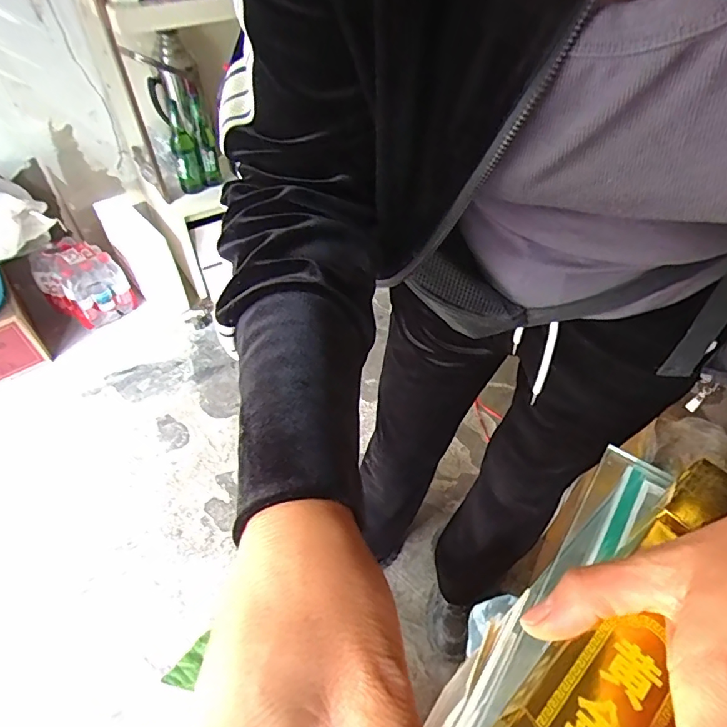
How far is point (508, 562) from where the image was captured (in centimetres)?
87.3

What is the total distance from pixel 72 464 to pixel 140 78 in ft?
3.14

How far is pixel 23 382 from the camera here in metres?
1.46

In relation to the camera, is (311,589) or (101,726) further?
(101,726)

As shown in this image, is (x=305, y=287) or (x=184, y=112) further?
(x=184, y=112)

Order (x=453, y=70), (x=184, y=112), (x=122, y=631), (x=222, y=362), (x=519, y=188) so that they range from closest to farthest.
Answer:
(x=453, y=70)
(x=519, y=188)
(x=122, y=631)
(x=184, y=112)
(x=222, y=362)

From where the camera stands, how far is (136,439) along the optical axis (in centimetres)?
130.4

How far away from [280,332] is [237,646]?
12.6 centimetres

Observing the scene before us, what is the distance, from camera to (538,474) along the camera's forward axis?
2.179 feet

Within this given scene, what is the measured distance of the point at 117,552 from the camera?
3.567 ft

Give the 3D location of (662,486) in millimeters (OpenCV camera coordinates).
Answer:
(174, 71, 282)

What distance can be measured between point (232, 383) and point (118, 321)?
0.50 metres

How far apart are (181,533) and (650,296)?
107.9cm

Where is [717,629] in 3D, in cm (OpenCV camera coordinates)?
(11.1, 8.3, 15.2)

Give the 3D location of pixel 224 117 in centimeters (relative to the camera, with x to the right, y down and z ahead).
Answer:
(-7.9, -14.0, 27.4)

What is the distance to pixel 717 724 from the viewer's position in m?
0.14

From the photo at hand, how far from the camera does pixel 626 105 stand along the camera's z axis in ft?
0.68

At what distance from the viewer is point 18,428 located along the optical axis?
143.3 cm

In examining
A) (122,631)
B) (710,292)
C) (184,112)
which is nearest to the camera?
(710,292)

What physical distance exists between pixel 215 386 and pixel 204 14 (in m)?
0.90

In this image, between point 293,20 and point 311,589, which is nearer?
point 311,589

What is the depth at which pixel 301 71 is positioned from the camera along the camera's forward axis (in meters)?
0.23

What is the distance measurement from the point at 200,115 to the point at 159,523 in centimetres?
102.4
